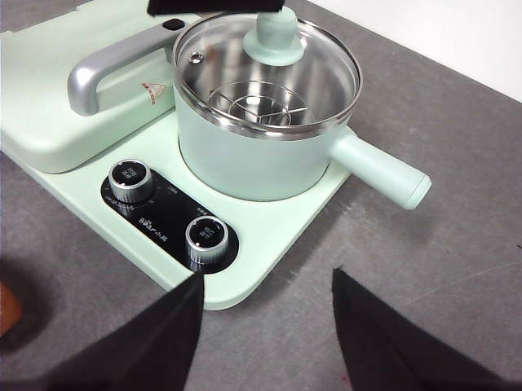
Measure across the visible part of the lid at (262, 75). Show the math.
Actual size ≈ 15.6 cm
Edge pixels: (175, 84), (359, 66)
Size in pixels = sqrt((359 - 175)^2 + (84 - 66)^2) = 185 px
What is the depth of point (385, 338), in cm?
8.0
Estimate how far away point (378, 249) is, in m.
0.383
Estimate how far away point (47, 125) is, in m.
0.305
